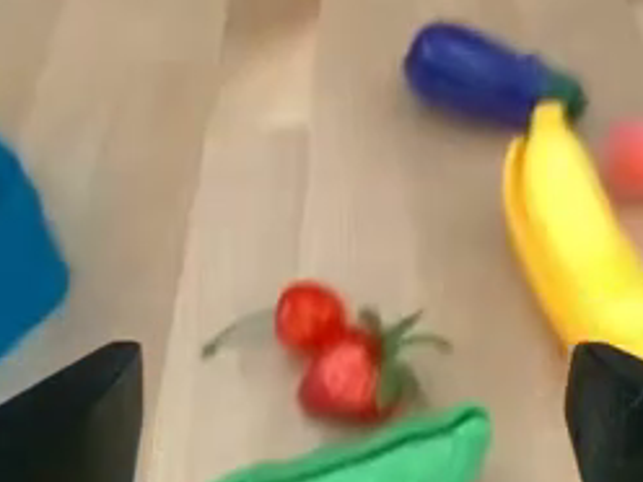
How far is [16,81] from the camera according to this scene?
0.412 metres

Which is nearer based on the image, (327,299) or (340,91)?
(327,299)

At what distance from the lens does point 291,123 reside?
36.2cm

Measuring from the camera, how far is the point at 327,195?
0.335 m

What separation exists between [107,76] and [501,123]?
0.623ft

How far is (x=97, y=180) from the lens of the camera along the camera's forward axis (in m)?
0.362

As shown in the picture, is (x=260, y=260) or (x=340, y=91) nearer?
(x=260, y=260)

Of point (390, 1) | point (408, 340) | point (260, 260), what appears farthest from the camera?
point (390, 1)

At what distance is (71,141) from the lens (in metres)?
0.379

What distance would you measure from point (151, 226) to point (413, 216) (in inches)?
4.18

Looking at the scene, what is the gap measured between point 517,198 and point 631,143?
5.0 centimetres

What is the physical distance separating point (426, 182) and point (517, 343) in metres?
0.078

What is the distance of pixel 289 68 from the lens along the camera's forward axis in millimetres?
383

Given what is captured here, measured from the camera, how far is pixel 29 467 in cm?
7.0

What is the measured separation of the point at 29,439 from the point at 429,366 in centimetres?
21.8

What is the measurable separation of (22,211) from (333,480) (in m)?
0.139

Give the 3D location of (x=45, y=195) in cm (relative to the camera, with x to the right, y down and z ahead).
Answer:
(-12.1, -2.0, 36.2)

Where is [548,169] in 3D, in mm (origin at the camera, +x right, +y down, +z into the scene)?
(74, -24, 280)

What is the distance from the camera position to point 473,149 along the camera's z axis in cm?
33.8

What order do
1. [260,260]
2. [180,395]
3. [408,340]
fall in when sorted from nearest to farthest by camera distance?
1. [408,340]
2. [180,395]
3. [260,260]

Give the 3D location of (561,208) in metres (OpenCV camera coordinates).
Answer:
(0.077, -0.010, 0.273)

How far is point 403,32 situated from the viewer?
384mm
